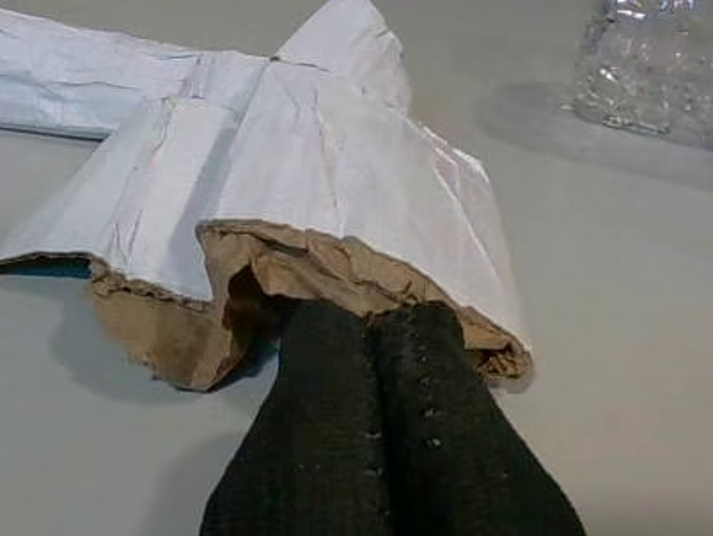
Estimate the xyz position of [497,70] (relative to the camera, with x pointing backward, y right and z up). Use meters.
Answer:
(-0.256, 0.049, 0.070)

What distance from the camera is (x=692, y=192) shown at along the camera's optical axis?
199 mm

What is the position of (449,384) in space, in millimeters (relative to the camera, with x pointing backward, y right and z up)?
(-75, 9, -12)

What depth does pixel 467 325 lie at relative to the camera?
11.8cm

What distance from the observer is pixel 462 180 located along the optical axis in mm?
153

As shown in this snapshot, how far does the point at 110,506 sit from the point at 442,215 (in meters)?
0.07

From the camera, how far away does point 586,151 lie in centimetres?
21.4

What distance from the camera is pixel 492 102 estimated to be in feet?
0.78

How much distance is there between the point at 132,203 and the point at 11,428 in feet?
0.15

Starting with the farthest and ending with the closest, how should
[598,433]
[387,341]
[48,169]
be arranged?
1. [48,169]
2. [598,433]
3. [387,341]

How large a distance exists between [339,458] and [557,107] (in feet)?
0.64

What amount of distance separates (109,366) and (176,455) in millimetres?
25

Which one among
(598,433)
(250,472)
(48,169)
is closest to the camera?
(250,472)

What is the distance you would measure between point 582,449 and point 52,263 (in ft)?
0.36

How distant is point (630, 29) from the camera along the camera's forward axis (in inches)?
7.96

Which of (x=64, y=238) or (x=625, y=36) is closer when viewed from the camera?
(x=64, y=238)

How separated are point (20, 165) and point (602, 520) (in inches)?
6.21

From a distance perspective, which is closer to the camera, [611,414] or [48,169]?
[611,414]

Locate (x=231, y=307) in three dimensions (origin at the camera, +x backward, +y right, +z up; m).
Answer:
(-0.114, -0.020, -0.006)

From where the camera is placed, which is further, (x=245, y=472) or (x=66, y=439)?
(x=66, y=439)

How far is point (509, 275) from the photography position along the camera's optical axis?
5.29 inches

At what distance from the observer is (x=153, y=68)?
186mm

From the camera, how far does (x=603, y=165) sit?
0.21 metres
